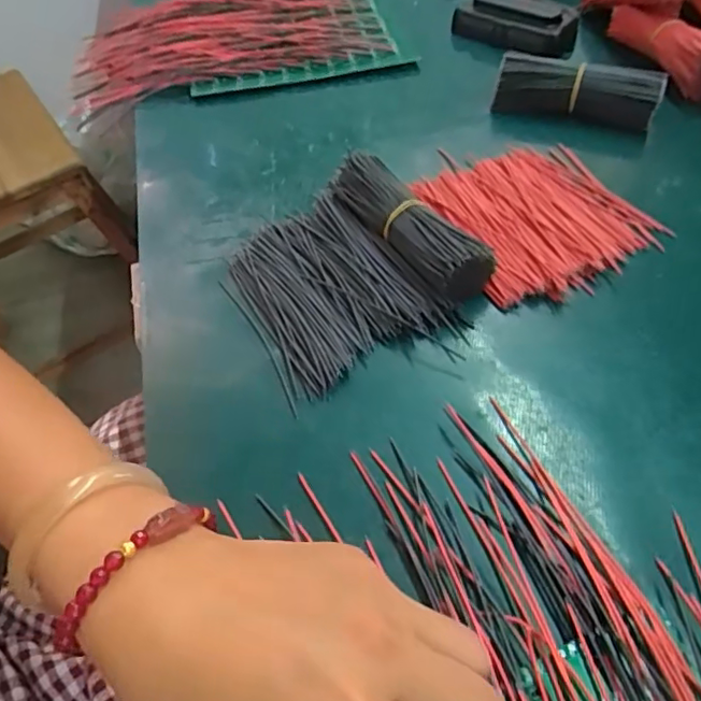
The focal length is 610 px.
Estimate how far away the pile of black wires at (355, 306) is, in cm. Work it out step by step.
Opposite edges: (290, 404), (457, 309)
True size ≈ 11.3 cm
Size in the image = sqrt((457 - 290)^2 + (404 - 309)^2) = 192 px
Depth = focal length * true size / size in the image = 610 * 11.3 / 192 = 35.9 cm
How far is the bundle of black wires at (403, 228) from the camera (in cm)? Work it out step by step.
Opposite edges: (339, 171), (484, 289)
True size ≈ 11.2 cm
Size in the image = sqrt((484 - 339)^2 + (289 - 171)^2) = 187 px
Depth = focal length * true size / size in the image = 610 * 11.2 / 187 = 36.5 cm
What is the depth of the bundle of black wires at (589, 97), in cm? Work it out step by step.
Opposite edges: (497, 79), (660, 103)
True size ≈ 12.3 cm
Size in the image = sqrt((660 - 497)^2 + (103 - 79)^2) = 165 px
Depth = focal length * true size / size in the image = 610 * 12.3 / 165 = 45.5 cm
